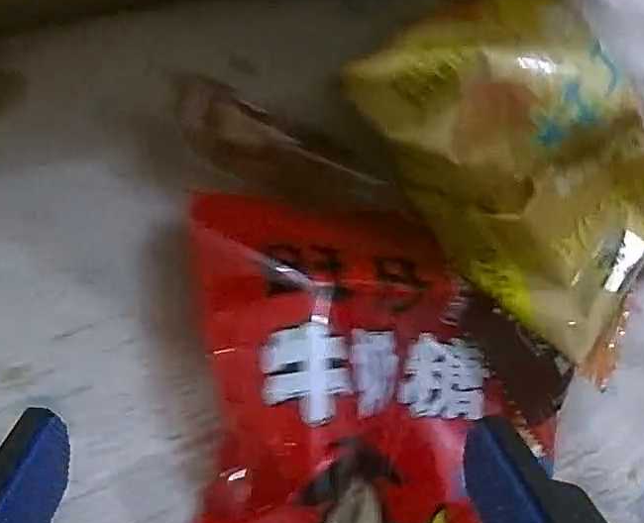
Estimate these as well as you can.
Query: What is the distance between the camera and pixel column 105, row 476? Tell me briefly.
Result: 12.4 centimeters.
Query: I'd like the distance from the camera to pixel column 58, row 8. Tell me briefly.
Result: Depth: 13.5 centimeters.
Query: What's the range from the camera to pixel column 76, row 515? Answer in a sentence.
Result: Its depth is about 12.0 centimeters.
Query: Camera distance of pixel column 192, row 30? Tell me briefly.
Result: 15.4 centimeters or so.
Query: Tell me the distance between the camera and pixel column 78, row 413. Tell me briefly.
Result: Approximately 12.5 centimeters.
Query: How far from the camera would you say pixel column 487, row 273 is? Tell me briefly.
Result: Somewhere near 13.9 centimeters.
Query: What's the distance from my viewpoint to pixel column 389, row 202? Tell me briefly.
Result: Approximately 14.7 centimeters.
